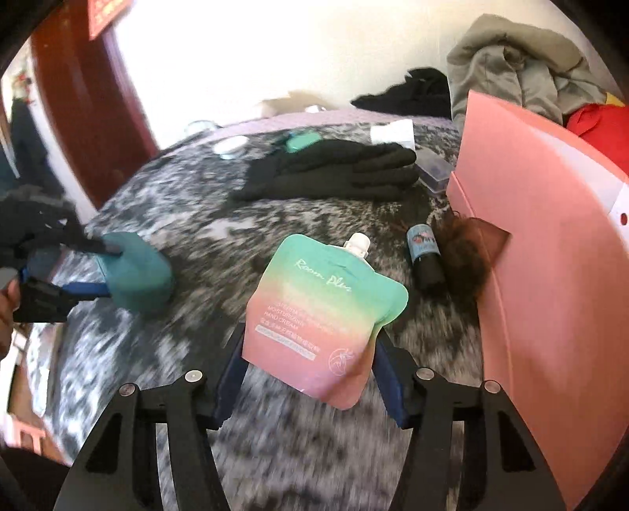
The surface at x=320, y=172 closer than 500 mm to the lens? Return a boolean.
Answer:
true
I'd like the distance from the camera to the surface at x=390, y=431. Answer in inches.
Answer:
approximately 4.6 in
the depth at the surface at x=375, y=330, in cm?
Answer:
approximately 10.0 cm
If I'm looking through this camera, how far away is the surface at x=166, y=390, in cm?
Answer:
approximately 6.6 cm
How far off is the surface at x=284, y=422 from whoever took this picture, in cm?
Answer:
approximately 12.9 cm
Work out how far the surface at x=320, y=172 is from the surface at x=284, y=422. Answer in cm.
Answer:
approximately 26.2 cm
